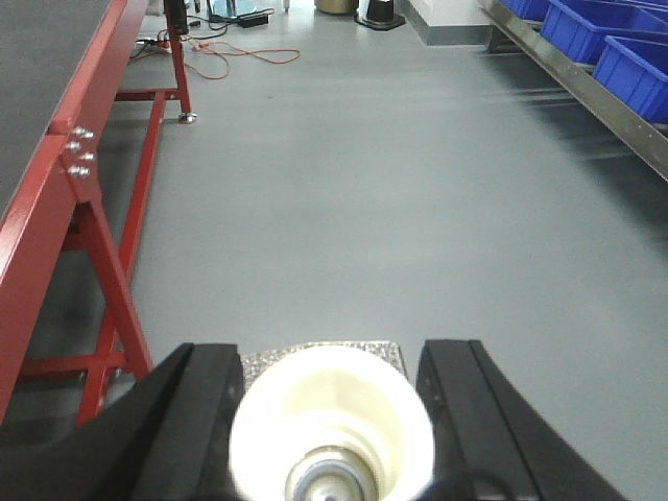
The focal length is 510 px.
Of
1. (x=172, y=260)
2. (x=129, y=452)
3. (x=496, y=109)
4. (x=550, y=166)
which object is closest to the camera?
(x=129, y=452)

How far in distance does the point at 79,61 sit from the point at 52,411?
80.7cm

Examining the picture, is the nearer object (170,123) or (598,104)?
(598,104)

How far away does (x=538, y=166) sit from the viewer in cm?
210.7

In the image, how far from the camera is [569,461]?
0.083 m

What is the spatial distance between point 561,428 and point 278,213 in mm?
1062

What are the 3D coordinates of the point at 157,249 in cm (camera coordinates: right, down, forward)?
(-52.3, 7.7, 163.1)

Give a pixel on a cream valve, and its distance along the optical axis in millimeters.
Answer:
[332, 423], 219 millimeters

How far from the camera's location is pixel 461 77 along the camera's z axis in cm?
266.9

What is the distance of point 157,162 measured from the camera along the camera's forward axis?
77.85 inches

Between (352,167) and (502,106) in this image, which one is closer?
(352,167)

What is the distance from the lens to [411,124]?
2298 mm

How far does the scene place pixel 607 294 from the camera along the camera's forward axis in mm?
1611

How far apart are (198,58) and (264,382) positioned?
107.48 inches

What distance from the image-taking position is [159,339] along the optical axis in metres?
1.383

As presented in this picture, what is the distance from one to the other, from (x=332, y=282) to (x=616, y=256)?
0.981 metres

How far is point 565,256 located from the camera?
5.669 feet

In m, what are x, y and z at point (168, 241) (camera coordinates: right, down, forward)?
(-0.496, 0.051, 1.663)
